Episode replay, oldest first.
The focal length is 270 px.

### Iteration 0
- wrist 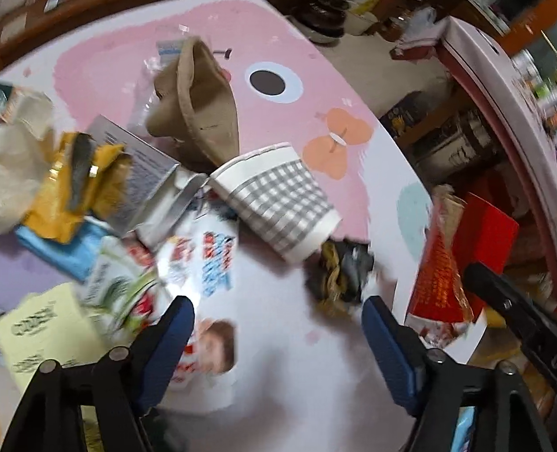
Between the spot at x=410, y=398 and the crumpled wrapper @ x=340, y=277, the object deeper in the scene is the crumpled wrapper @ x=340, y=277.
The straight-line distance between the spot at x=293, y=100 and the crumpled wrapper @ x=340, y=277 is 193 mm.

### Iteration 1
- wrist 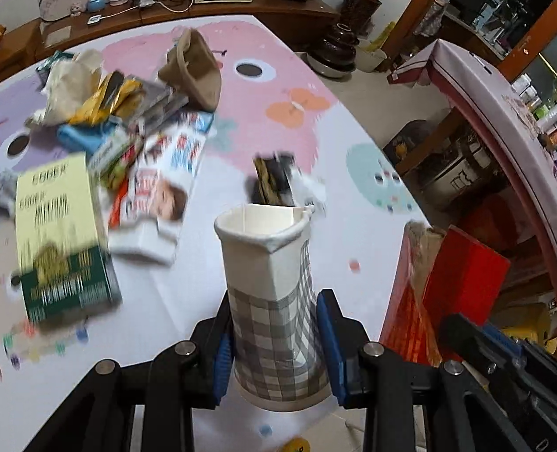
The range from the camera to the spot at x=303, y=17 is 1255 mm.
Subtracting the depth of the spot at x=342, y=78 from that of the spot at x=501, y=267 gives -1467 mm.

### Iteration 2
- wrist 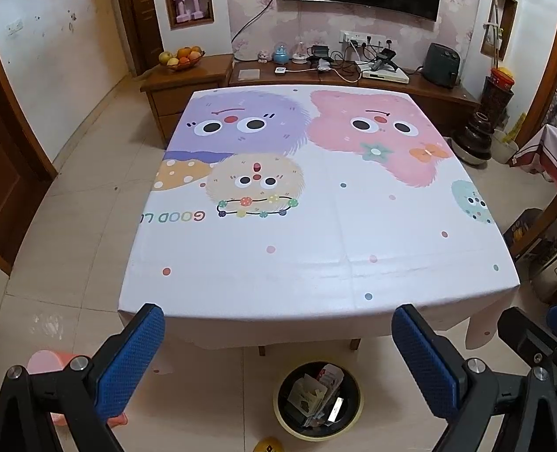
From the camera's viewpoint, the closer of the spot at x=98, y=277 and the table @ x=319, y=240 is the table @ x=319, y=240.
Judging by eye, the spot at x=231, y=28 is 1395 mm from the camera.
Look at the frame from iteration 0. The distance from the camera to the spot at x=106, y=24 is 224 mm.
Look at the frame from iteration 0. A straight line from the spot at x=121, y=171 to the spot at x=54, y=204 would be 55 mm long.
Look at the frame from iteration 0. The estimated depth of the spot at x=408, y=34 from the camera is 1658 mm.
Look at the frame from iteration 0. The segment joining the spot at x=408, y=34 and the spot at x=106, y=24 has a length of 2363 mm.
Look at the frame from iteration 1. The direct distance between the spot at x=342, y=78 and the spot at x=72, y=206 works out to 1787 mm.
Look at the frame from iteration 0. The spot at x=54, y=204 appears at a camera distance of 134 mm.
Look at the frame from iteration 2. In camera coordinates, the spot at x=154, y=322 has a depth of 100 mm.
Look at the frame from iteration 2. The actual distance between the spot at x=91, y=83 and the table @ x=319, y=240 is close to 2722 mm.
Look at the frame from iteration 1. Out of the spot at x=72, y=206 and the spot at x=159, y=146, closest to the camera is the spot at x=72, y=206.
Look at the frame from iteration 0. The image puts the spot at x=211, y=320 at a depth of 164 mm.
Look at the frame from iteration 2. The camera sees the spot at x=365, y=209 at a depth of 420 mm.
